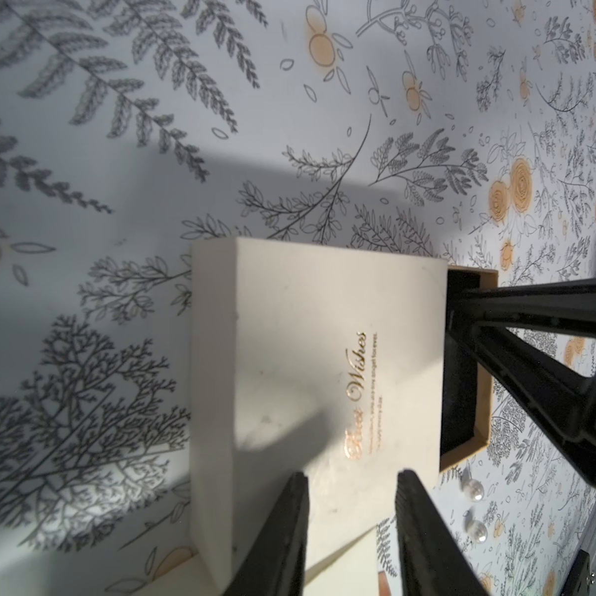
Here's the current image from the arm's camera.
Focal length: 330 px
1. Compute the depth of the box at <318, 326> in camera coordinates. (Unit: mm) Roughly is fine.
Depth: 98 millimeters.
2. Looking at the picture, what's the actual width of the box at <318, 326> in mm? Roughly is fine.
95 millimeters or so.
